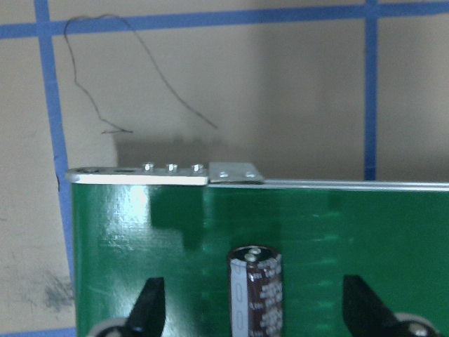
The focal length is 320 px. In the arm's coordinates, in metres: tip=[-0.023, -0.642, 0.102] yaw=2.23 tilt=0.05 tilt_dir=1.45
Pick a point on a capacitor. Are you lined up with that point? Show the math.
Capacitor: pixel (255, 265)
Spot straight below the gripper: (247, 267)
Offset right in the picture ≈ 0.004 m
Offset up in the picture ≈ 0.002 m
Picture right, in the arm's axes = (cos(yaw), sin(yaw)) = (cos(2.23), sin(2.23)) = (-0.612, 0.790)
Picture up, in the arm's axes = (-sin(yaw), cos(yaw)) = (-0.790, -0.612)
Move = offset right × picture right + offset up × picture up = 0.004 × (-0.612, 0.790) + 0.002 × (-0.790, -0.612) = (-0.004, 0.002) m
Goal = tip + move = (-0.023, -0.642) + (-0.004, 0.002) = (-0.027, -0.640) m
Length of the move = √((-0.004)² + 0.002²) = 0.004 m
Lined up (within 0.02 m)? 0.004 < 0.02, so yes
